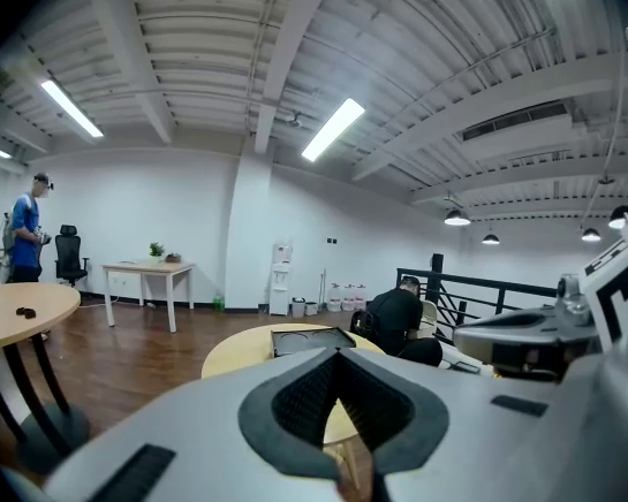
Between the box at column 307, row 340 and the spot at column 248, row 221, the greater distance from the camera belongs to the spot at column 248, row 221.
The segment joining the box at column 307, row 340 and the spot at column 371, row 202 has a length of 3.64 metres.
Measured in 3D, the distance from the spot at column 211, row 165 to the spot at column 201, row 182 is 0.34 metres.
Measured from the camera, the closer of the spot at column 266, row 289 and the spot at column 371, row 202 is the spot at column 266, row 289.
